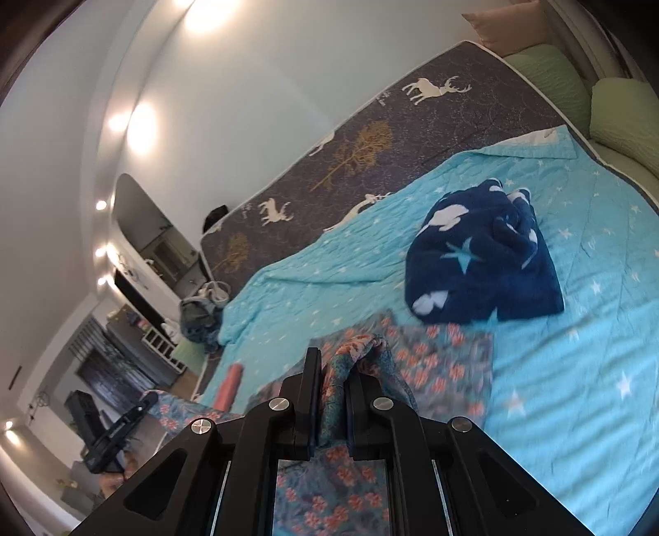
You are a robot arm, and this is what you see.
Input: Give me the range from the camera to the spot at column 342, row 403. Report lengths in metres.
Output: 0.089m
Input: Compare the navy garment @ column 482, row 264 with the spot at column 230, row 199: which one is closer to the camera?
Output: The navy garment @ column 482, row 264
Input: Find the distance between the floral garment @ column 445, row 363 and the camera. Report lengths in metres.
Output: 0.253m
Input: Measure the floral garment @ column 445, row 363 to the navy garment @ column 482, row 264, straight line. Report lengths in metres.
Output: 0.117m
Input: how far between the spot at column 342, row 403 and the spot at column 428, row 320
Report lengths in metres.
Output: 0.251m
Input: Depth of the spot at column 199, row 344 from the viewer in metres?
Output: 1.343m
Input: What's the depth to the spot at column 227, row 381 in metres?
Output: 0.735m
